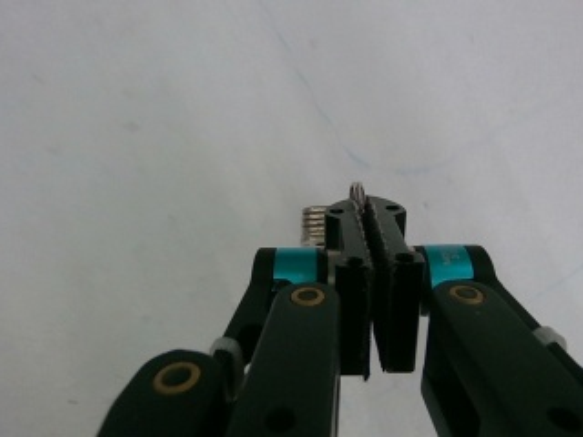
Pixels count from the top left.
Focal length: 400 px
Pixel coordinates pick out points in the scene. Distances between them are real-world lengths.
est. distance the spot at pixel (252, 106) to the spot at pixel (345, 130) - 4.2cm
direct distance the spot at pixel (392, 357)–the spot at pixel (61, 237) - 14.4cm
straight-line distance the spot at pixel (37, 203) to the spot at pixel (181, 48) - 8.8cm
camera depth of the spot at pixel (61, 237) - 16.7cm
